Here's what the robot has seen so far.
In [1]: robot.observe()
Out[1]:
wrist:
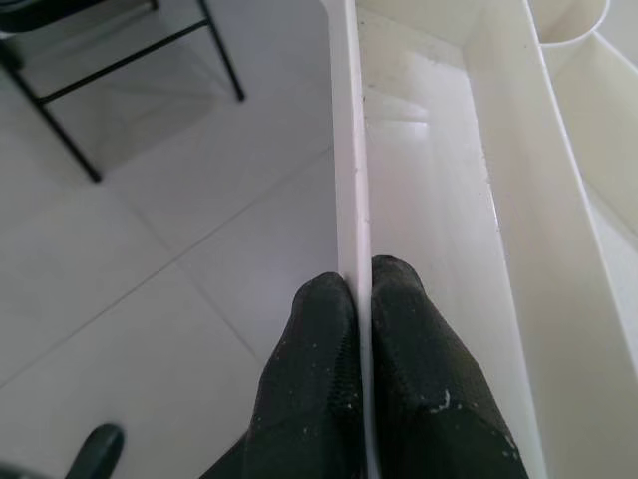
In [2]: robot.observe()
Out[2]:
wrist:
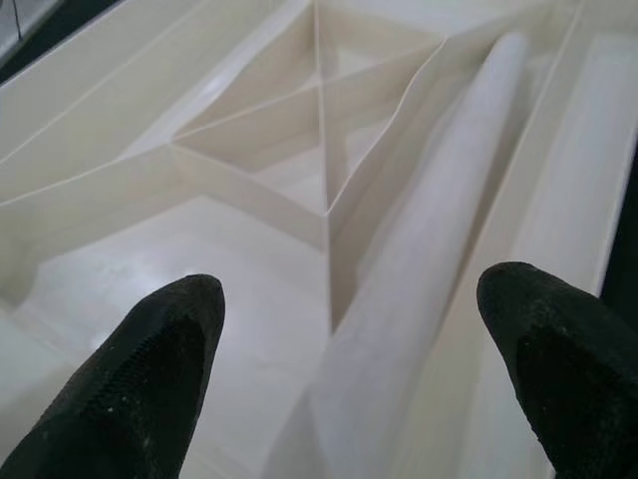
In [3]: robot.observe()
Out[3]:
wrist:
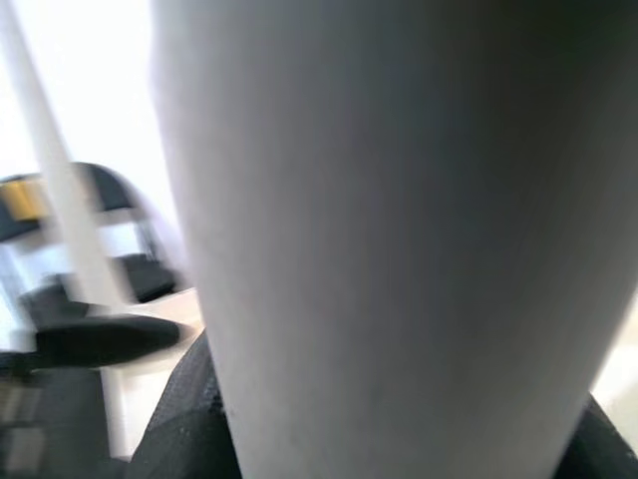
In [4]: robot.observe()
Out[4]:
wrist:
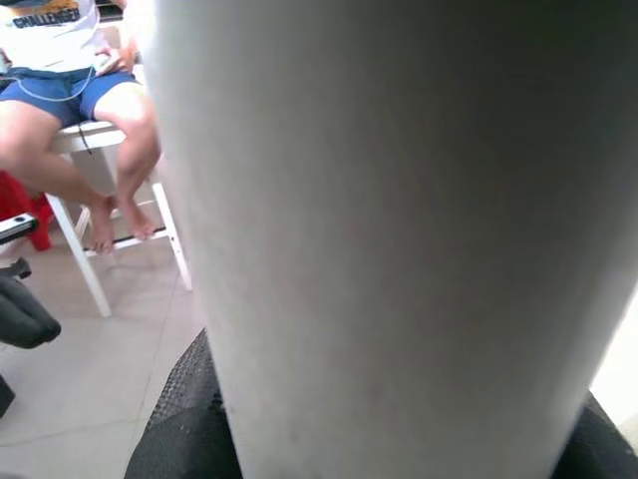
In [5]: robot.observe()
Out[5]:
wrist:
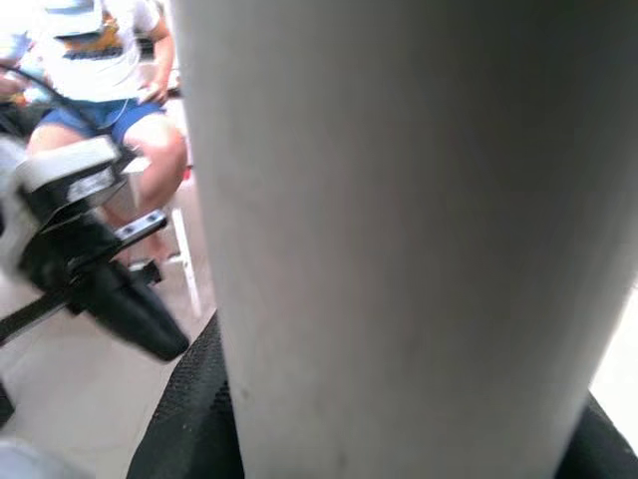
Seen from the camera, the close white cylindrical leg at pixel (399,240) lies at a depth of 4.9 cm.
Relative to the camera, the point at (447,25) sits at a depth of 4.3 cm.
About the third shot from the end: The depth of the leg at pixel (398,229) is 4.9 cm.
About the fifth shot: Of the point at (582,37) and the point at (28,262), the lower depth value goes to the point at (582,37).
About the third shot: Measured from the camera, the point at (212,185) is 5.3 cm away.
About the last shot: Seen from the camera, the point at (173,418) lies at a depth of 6.5 cm.
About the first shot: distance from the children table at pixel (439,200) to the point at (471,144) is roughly 4.0 cm
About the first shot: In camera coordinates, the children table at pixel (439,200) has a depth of 17.4 cm.
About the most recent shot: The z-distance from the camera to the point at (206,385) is 6.8 cm.
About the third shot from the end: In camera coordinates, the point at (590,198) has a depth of 4.9 cm.
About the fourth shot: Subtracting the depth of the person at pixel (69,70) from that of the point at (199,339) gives -101.8 cm.
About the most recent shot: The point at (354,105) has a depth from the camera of 4.6 cm.
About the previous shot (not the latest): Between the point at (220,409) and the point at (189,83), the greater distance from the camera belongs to the point at (220,409).
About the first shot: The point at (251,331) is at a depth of 81.3 cm.
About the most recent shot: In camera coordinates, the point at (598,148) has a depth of 4.7 cm.
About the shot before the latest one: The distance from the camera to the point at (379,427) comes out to 6.0 cm.
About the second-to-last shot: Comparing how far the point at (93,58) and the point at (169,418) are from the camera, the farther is the point at (93,58).
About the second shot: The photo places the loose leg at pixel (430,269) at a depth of 13.9 cm.
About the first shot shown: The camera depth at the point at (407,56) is 20.7 cm.
